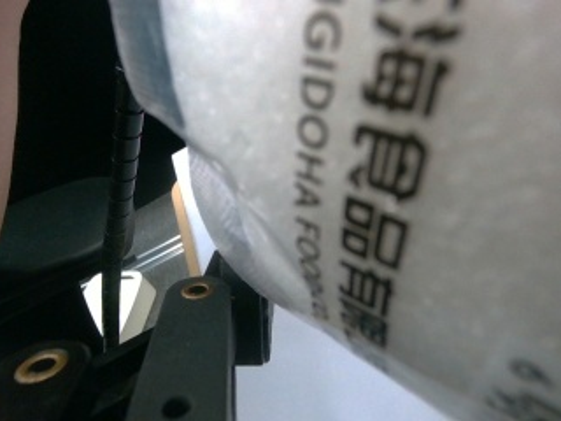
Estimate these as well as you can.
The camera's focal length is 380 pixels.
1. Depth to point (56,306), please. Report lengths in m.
0.257 metres.
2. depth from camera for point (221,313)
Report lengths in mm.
79 millimetres.
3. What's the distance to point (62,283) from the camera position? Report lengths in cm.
23.9 centimetres.
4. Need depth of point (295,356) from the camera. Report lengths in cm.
21.1 centimetres.
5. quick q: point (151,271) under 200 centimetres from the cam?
Yes.
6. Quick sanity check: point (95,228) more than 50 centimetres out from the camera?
No.
